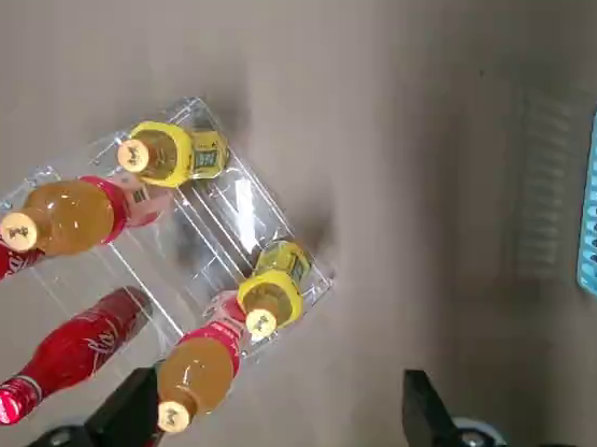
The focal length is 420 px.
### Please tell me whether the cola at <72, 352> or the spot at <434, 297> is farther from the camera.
spot at <434, 297>

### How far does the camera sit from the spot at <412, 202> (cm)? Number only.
56.6

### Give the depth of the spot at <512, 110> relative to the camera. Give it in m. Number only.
0.535

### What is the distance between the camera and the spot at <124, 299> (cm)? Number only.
43.2

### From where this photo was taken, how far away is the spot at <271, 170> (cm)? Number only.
57.3

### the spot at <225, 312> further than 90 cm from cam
no

